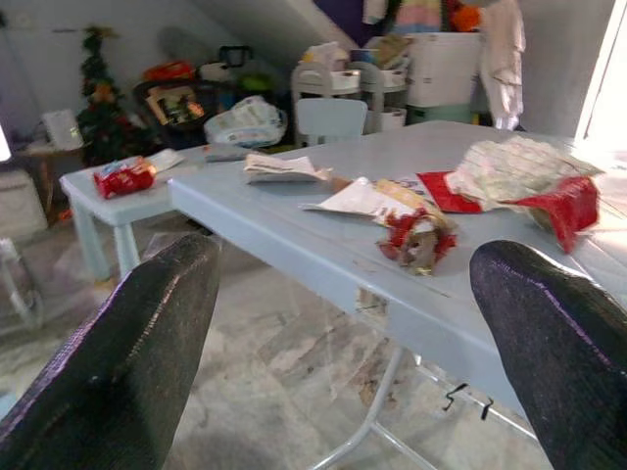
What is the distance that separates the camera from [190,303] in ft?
0.261

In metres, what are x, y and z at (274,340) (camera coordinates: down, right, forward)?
(0.362, -0.121, 1.294)

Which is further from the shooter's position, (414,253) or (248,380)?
(248,380)

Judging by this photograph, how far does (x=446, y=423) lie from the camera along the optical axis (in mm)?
1016

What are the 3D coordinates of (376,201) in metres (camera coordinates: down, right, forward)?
(-0.030, 0.071, 0.437)

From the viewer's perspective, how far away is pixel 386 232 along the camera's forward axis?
0.410m

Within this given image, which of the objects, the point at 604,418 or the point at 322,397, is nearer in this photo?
the point at 604,418

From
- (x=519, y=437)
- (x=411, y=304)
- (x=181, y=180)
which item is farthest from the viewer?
(x=519, y=437)

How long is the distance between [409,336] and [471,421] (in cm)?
88.3

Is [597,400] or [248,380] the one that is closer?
[597,400]

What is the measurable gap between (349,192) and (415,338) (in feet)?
0.665

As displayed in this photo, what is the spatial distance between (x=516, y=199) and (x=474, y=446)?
770 mm

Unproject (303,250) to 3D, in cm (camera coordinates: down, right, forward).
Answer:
(2.0, -0.8, 38.3)

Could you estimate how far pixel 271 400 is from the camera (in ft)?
3.549

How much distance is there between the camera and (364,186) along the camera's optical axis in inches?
18.06

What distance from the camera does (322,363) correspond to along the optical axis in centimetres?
119.8

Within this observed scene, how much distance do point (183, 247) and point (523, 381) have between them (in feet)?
0.252

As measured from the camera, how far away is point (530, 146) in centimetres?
48.0

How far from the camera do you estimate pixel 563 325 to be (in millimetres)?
67

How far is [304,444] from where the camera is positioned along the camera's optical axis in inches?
38.18

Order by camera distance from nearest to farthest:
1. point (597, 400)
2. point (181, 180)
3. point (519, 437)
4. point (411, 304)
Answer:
point (597, 400), point (411, 304), point (181, 180), point (519, 437)

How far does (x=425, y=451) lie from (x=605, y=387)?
104.7cm

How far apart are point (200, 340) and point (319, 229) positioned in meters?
0.331
